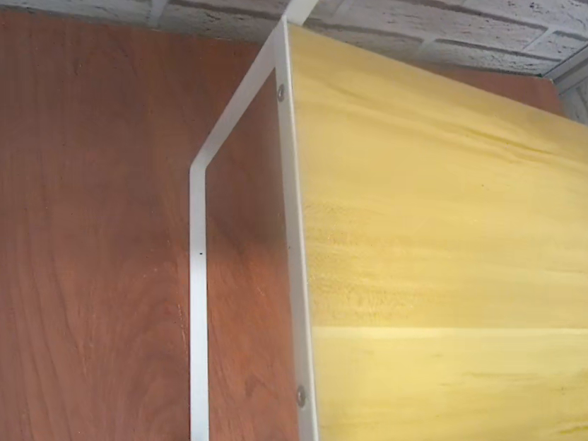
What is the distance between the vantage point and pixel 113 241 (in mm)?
320

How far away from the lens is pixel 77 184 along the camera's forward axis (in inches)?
12.61

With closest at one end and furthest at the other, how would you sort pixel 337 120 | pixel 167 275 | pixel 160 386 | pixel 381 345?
pixel 381 345
pixel 337 120
pixel 160 386
pixel 167 275

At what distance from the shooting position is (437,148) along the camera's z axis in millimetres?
251

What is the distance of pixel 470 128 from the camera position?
0.886ft

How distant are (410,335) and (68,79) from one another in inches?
11.32

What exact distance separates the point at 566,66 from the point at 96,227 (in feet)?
2.167

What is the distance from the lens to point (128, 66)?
14.42 inches

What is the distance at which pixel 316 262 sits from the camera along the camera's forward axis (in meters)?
0.192

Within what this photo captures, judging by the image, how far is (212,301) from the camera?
0.340 meters

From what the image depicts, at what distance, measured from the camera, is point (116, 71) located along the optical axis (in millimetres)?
360

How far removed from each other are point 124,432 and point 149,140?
18.9 centimetres

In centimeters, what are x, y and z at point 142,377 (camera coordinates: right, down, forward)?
(-9.7, 9.4, 30.3)

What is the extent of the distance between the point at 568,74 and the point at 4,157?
69.7 cm

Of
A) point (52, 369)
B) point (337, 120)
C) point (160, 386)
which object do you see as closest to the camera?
point (337, 120)

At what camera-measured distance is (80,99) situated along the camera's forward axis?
34.0 centimetres

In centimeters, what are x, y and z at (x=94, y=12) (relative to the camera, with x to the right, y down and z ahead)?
(-15.8, -15.3, 37.3)

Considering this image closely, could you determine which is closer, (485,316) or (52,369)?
(485,316)

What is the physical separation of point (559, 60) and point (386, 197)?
58.6 cm

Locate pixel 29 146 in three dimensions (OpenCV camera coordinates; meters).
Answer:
(-0.175, -0.045, 0.313)

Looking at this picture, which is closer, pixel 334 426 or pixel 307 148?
pixel 334 426

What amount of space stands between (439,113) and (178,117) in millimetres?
205
